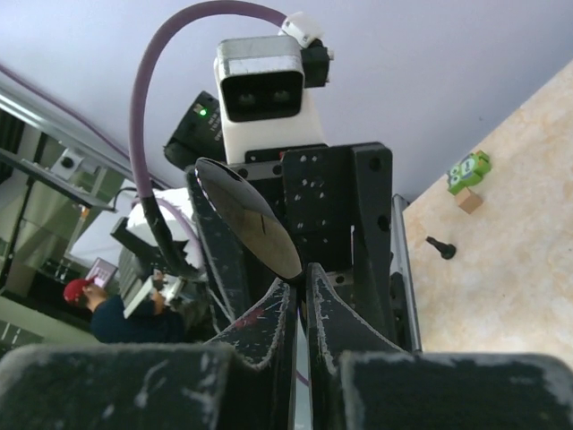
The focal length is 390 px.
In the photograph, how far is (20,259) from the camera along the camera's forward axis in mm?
3388

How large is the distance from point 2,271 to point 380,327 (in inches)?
158.87

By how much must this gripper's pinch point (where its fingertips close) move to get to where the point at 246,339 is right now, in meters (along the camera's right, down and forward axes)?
(-0.015, 0.004, -0.070)

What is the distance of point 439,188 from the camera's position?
65.9cm

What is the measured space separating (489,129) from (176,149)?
1.927ft

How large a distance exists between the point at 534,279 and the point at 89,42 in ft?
2.407

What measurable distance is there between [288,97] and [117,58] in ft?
1.873

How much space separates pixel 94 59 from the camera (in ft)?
2.199

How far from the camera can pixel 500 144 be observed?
22.53 inches

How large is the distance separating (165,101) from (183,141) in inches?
19.09

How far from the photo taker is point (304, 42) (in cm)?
19.1

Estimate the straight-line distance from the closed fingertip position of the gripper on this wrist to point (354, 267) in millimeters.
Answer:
71

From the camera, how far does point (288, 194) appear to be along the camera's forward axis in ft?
0.698

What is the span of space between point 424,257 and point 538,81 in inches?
13.54

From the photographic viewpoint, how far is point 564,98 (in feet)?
1.637

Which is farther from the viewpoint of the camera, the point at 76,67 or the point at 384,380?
the point at 76,67

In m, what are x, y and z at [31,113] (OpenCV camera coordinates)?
(-0.447, -0.179, 0.712)

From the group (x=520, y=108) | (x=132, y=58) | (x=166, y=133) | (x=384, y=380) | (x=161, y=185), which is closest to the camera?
(x=384, y=380)

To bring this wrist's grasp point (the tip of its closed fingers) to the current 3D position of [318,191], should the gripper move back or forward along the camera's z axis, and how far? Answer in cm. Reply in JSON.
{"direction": "forward", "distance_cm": 6.5}

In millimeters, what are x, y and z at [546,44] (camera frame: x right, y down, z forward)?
(401, -263, 565)

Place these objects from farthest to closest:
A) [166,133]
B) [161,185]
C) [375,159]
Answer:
[161,185] → [166,133] → [375,159]

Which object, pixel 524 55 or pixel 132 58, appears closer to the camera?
pixel 524 55

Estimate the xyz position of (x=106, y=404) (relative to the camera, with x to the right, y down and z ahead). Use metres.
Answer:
(-0.014, 0.015, 0.031)

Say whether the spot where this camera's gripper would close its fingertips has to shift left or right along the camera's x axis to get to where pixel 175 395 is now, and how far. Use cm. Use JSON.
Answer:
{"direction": "left", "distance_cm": 1.6}

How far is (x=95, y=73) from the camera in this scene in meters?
0.687

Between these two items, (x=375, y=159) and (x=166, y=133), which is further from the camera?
(x=166, y=133)

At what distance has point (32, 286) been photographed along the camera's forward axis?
3453 mm
